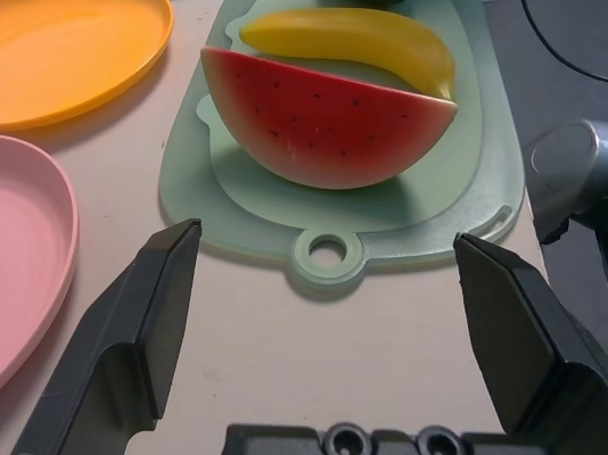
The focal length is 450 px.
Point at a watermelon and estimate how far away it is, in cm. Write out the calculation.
Pixel: (325, 131)
Edges: (216, 106), (423, 153)
Apparent size = sqrt((423 - 216)^2 + (153 - 106)^2) = 212 px
Actual size ≈ 10.9 cm
Depth = focal length * actual size / apparent size = 450 * 10.9 / 212 = 23.1 cm
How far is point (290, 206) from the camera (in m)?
0.243
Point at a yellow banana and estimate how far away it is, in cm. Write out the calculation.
Pixel: (389, 41)
Edges: (264, 16), (453, 65)
Apparent size = sqrt((453 - 264)^2 + (65 - 16)^2) = 195 px
Actual size ≈ 13.9 cm
Depth = focal length * actual size / apparent size = 450 * 13.9 / 195 = 32.1 cm
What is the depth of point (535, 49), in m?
1.507
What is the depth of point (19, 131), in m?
0.304
